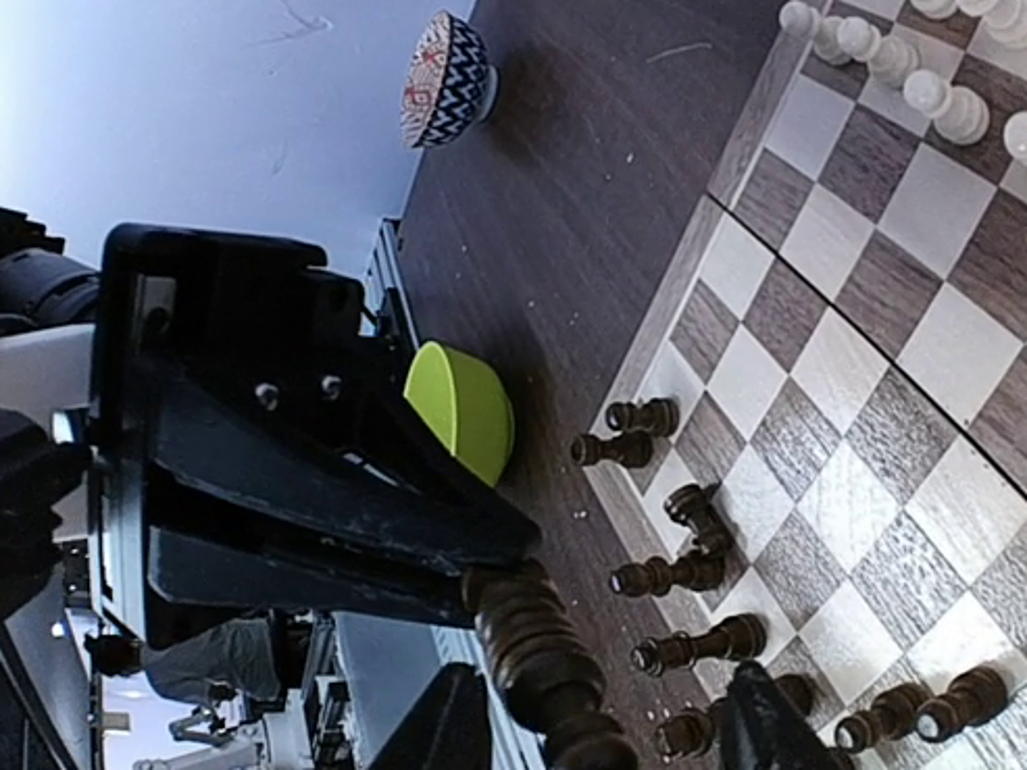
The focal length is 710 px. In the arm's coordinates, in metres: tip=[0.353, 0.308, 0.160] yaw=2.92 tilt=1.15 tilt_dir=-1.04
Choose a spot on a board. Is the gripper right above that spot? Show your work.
Board: pixel (965, 408)
Spot straight below the gripper: (600, 693)
Gap right in the picture: about -0.002 m
Gap up in the picture: about 0.050 m
Picture right, in the arm's axes = (cos(yaw), sin(yaw)) = (cos(2.92), sin(2.92)) = (-0.976, 0.220)
Picture up, in the arm's axes = (-sin(yaw), cos(yaw)) = (-0.220, -0.976)
Move = gap right * picture right + gap up * picture up = -0.002 * (-0.976, 0.220) + 0.050 * (-0.220, -0.976) = (-0.009, -0.049) m
New position = tip + move = (0.353, 0.308) + (-0.009, -0.049) = (0.344, 0.259) m
Length of the move = sqrt((-0.009)^2 + (-0.049)^2) = 0.050 m
Lined up (within 0.02 m)? 0.050 >= 0.02, so no
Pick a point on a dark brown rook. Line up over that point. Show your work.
Dark brown rook: pixel (696, 571)
Spot straight below the gripper: (600, 693)
Gap right in the picture: about -0.108 m (as if seen from straight overhead; perspective puts the point's pixel right of the landing spot)
Gap up in the picture: about 0.011 m
Picture right, in the arm's axes = (cos(yaw), sin(yaw)) = (cos(2.92), sin(2.92)) = (-0.976, 0.220)
Picture up, in the arm's axes = (-sin(yaw), cos(yaw)) = (-0.220, -0.976)
Move = gap right * picture right + gap up * picture up = -0.108 * (-0.976, 0.220) + 0.011 * (-0.220, -0.976) = (0.103, -0.034) m
New position = tip + move = (0.353, 0.308) + (0.103, -0.034) = (0.456, 0.274) m
Length of the move = sqrt(0.103^2 + (-0.034)^2) = 0.108 m
Lined up before moving (within 0.02 m)? 0.108 >= 0.02, so no
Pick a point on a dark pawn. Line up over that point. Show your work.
Dark pawn: pixel (975, 696)
Spot straight below the gripper: (600, 693)
Gap right in the picture: about -0.001 m
Gap up in the picture: about -0.025 m
Picture right, in the arm's axes = (cos(yaw), sin(yaw)) = (cos(2.92), sin(2.92)) = (-0.976, 0.220)
Picture up, in the arm's axes = (-sin(yaw), cos(yaw)) = (-0.220, -0.976)
Move = gap right * picture right + gap up * picture up = -0.001 * (-0.976, 0.220) + (-0.025) * (-0.220, -0.976) = (0.006, 0.024) m
New position = tip + move = (0.353, 0.308) + (0.006, 0.024) = (0.359, 0.332) m
Length of the move = sqrt(0.006^2 + 0.024^2) = 0.025 m
Lined up before moving (within 0.02 m)? 0.025 >= 0.02, so no
